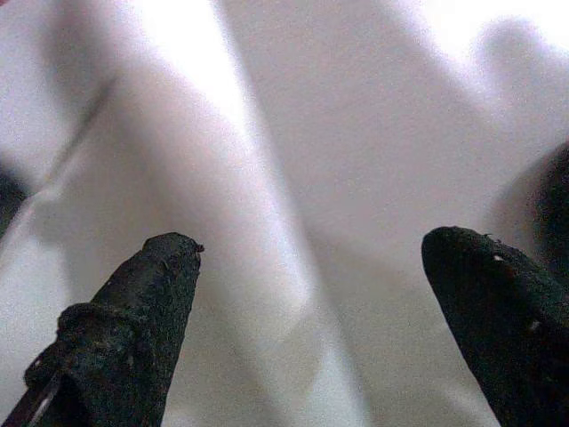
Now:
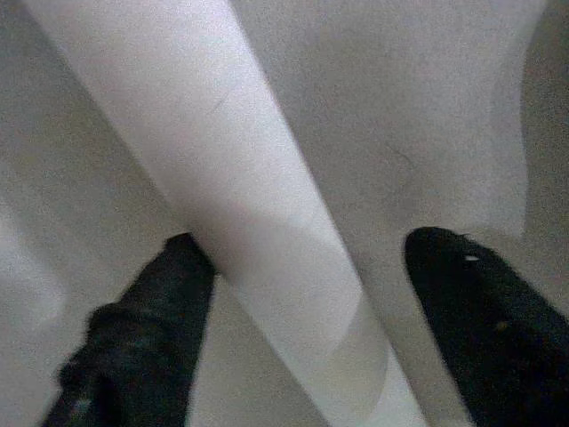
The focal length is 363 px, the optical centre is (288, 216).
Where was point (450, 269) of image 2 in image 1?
on the gripper
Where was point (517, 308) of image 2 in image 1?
on the gripper
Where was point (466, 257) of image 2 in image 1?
on the gripper
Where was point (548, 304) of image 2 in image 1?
on the gripper
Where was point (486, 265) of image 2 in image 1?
on the gripper
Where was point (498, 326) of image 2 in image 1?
on the gripper
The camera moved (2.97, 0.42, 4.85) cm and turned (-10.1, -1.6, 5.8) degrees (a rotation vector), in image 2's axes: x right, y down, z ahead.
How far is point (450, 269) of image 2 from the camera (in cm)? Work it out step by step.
In image 1: it moves with the camera, so can't triangulate
Estimated depth: about 7.7 cm
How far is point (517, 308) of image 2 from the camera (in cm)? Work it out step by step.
In image 1: it moves with the camera, so can't triangulate
Estimated depth: about 6.2 cm
